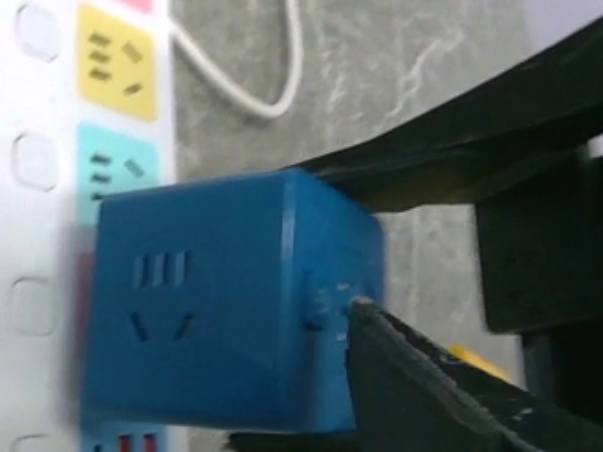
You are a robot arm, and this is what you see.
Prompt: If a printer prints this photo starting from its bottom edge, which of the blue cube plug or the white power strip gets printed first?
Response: the blue cube plug

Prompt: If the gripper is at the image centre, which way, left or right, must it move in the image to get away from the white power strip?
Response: right

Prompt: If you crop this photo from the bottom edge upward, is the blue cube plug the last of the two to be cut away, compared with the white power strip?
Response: no

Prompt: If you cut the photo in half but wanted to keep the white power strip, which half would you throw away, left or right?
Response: right

